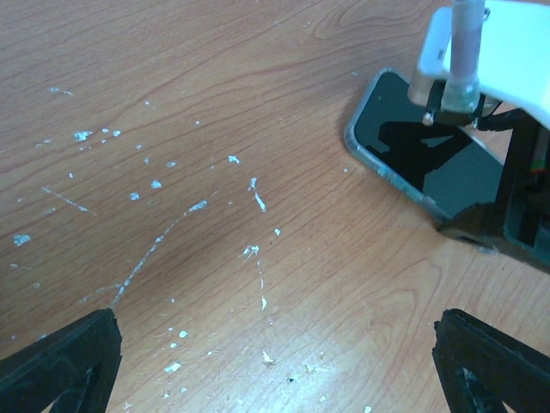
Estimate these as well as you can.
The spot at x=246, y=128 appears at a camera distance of 202 mm.
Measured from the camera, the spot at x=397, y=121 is 232 mm away.
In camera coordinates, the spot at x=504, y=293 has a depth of 248 mm.
